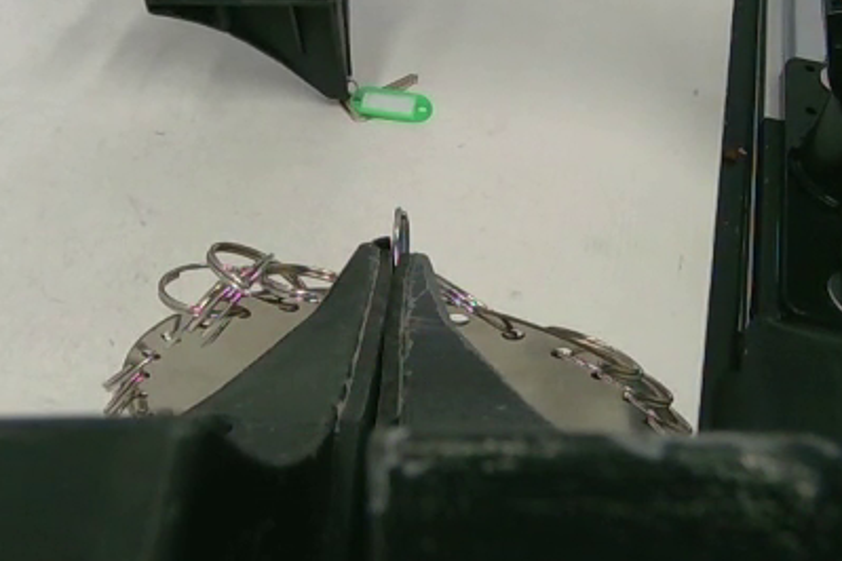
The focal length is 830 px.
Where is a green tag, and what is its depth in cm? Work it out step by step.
Location: (380, 104)
Opposite edges: (353, 99), (433, 111)
Apparent size = √((433 − 353)² + (111 − 99)²) = 81 px
Physical size ≈ 4.7 cm
Distance from the camera = focal length × physical size ÷ apparent size = 830 × 4.7 ÷ 81 = 48.2 cm
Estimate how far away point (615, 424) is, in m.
0.359
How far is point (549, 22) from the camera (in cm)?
55.4
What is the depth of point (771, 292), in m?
0.412
